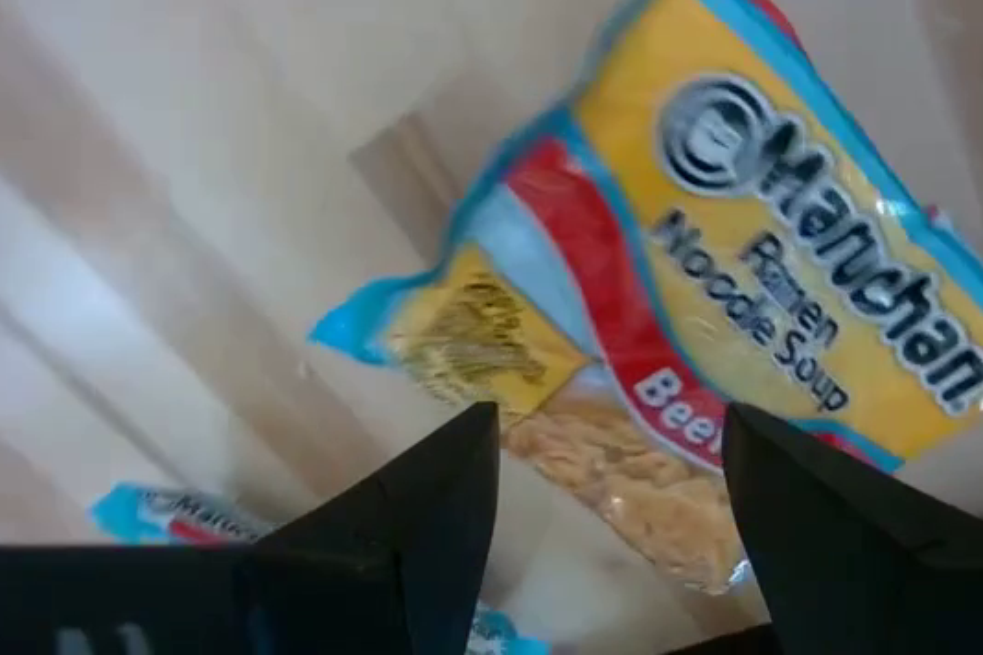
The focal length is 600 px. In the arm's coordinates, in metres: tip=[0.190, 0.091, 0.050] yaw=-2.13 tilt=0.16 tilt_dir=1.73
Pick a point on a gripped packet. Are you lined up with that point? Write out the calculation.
Gripped packet: at (702, 262)
Where the gripper would land: (621, 363)
Offset right in the picture ≈ 0.015 m
Offset up in the picture ≈ 0.023 m
Picture right, in the arm's axes = (cos(yaw), sin(yaw)) = (cos(-2.13), sin(-2.13)) = (-0.531, -0.848)
Picture up, in the arm's axes = (-sin(yaw), cos(yaw)) = (0.848, -0.531)
Move = offset right × picture right + offset up × picture up = 0.015 × (-0.531, -0.848) + 0.023 × (0.848, -0.531) = (0.012, -0.025) m
Target = tip + move = (0.190, 0.091) + (0.012, -0.025) = (0.202, 0.066) m
Distance to move = √(0.012² + (-0.025)²) = 0.028 m
Lined up (within 0.02 m)? 0.028 ≥ 0.02, so no
